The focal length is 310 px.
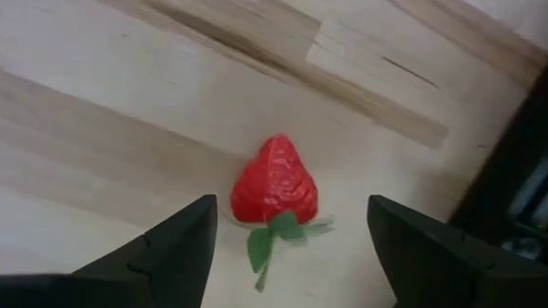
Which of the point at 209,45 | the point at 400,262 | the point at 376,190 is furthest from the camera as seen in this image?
the point at 376,190

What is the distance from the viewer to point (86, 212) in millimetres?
123

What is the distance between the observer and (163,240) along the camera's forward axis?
72 millimetres

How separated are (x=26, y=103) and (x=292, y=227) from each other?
0.105m

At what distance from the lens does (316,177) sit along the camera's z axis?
131 mm

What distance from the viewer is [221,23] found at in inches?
4.22

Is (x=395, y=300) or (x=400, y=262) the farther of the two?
(x=395, y=300)

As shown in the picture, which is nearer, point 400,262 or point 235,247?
point 400,262

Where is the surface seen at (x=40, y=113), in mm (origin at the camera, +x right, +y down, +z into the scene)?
(-84, -15, 109)

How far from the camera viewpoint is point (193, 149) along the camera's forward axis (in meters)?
0.121

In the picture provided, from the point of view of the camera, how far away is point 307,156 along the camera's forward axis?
12.8 centimetres

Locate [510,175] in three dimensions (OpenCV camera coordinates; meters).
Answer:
(0.100, 0.009, 0.129)

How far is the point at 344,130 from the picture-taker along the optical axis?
126 millimetres

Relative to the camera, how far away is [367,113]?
4.92 inches

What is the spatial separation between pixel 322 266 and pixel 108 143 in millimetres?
109

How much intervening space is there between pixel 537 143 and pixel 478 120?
22mm

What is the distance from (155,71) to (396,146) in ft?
0.332

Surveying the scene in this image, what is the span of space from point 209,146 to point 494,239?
125 mm

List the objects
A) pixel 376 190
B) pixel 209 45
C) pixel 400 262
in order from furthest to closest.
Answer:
pixel 376 190 > pixel 209 45 > pixel 400 262

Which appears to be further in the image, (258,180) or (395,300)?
(395,300)

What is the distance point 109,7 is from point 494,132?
0.162 meters

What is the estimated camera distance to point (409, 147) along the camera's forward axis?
13.3 cm

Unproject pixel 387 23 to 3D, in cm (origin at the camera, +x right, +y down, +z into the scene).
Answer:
(4.3, -4.9, 11.5)
